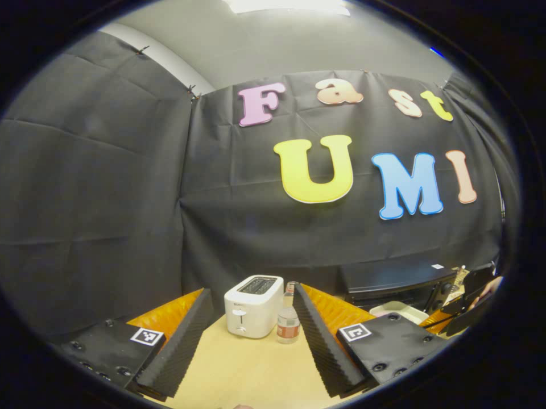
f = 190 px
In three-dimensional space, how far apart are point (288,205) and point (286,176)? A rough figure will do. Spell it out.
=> fourteen centimetres
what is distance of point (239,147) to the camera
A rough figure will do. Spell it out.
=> ninety centimetres
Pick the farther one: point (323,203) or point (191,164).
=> point (191,164)
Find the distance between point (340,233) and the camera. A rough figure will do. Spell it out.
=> sixty-nine centimetres
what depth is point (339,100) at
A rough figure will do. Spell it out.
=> eighty centimetres
